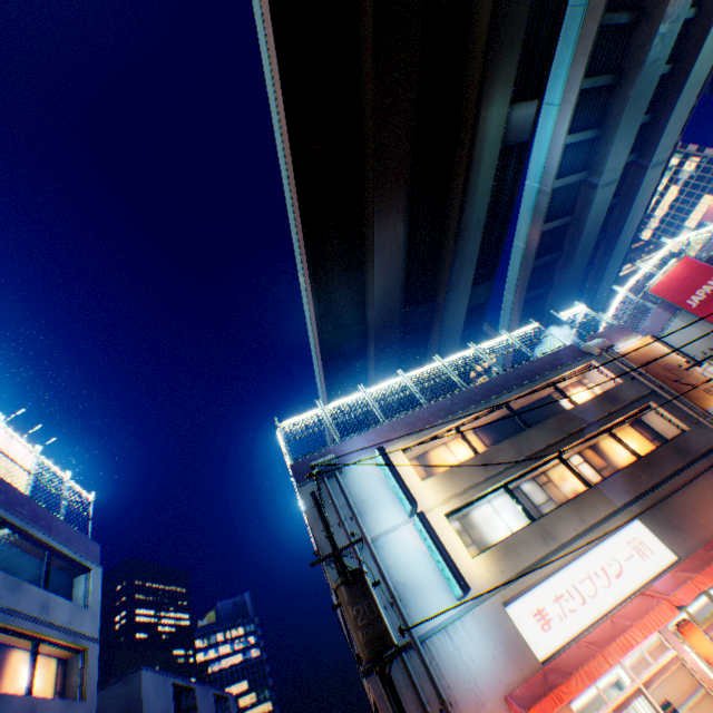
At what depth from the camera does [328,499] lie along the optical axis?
43.7 ft

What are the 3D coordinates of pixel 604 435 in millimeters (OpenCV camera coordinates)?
(11147, 3532, 16031)

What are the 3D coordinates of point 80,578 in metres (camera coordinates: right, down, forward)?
(-11.96, 9.64, 15.47)

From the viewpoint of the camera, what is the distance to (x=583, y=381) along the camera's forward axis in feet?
60.2

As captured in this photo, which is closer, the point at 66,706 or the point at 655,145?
the point at 66,706

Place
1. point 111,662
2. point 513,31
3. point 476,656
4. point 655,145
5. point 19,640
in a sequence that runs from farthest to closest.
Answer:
point 111,662
point 655,145
point 513,31
point 19,640
point 476,656

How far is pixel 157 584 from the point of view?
68312mm

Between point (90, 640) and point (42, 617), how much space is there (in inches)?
117

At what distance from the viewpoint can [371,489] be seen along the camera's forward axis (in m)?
13.5

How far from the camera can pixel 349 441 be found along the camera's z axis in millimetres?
15133

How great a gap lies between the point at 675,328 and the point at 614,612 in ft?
56.0

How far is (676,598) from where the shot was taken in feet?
32.5

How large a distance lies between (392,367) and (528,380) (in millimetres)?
16042

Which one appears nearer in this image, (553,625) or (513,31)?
(553,625)

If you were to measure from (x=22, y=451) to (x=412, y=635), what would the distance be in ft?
61.8

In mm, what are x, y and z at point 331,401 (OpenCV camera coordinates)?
(-2439, 4390, 34688)

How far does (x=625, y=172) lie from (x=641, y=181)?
155cm

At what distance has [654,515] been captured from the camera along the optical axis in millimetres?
12727

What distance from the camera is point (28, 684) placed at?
11.4 metres

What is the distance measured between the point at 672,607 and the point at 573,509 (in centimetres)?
340

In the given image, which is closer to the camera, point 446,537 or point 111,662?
point 446,537

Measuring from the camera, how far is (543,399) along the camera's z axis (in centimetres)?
1767

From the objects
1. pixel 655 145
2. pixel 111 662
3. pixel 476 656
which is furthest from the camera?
pixel 111 662
